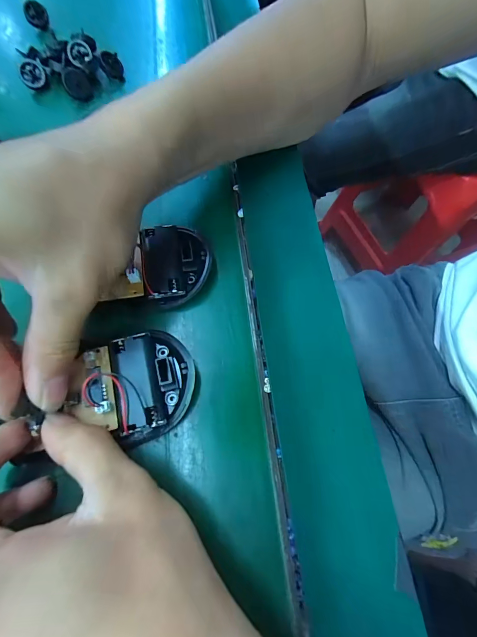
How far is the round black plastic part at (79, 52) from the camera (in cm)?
25.5
